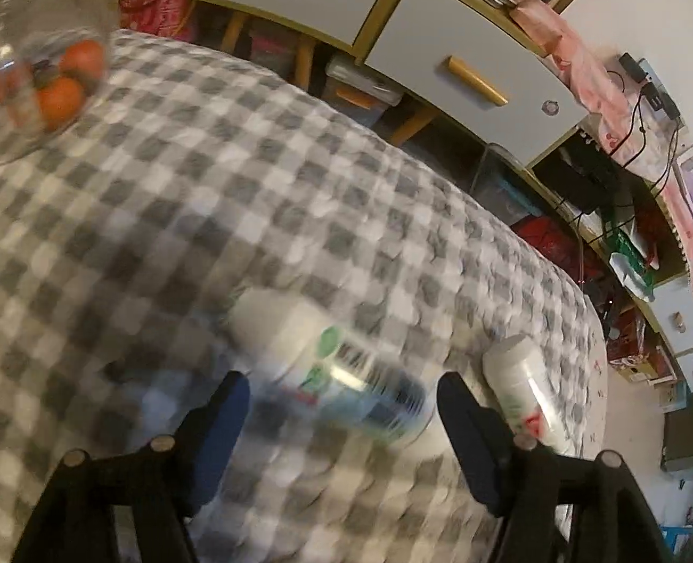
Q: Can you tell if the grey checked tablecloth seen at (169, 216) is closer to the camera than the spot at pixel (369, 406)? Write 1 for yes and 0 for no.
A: 0
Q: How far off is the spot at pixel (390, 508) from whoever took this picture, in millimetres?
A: 136 millimetres or so.
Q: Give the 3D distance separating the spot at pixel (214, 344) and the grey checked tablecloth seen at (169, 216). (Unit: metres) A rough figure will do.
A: That's roughly 0.07 metres.
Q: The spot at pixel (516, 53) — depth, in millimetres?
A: It's roughly 371 millimetres from the lens.
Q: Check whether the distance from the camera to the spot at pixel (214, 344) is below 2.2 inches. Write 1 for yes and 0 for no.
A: 0
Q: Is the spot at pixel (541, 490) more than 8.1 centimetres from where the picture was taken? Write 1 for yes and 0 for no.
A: 0
